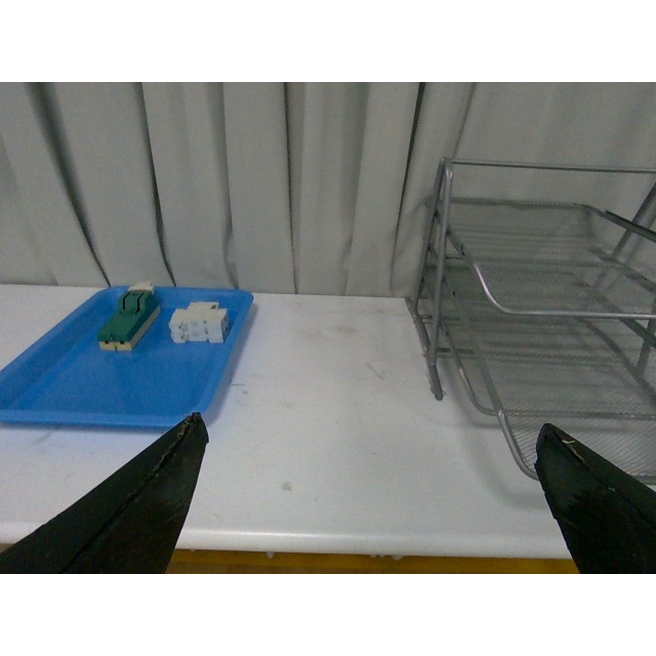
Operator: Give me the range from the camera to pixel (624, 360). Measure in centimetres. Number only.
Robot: 58.1
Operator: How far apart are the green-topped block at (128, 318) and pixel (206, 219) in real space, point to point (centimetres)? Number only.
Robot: 19.9
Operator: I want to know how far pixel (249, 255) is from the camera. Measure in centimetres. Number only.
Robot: 71.0
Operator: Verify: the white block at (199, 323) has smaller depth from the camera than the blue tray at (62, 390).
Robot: no
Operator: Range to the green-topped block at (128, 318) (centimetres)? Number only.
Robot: 61.4
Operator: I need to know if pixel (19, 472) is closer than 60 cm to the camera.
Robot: yes
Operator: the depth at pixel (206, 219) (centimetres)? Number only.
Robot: 66.6
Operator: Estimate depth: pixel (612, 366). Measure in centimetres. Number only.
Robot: 57.6
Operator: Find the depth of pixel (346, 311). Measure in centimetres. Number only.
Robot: 71.6
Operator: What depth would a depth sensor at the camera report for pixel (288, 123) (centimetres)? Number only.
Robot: 59.5
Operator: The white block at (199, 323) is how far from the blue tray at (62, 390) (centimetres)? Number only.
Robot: 19.1
